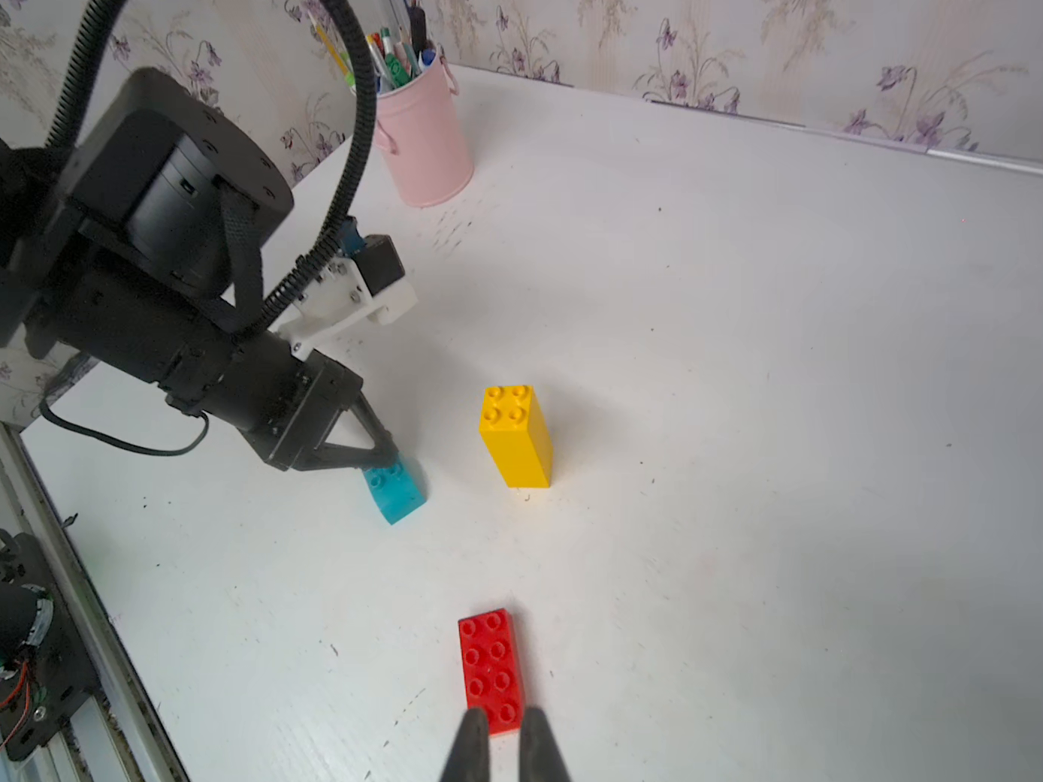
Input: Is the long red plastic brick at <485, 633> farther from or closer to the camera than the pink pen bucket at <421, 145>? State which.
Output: Closer.
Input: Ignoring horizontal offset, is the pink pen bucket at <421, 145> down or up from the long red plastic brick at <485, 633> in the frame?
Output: Up.
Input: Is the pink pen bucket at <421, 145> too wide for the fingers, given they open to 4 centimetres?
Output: Yes.
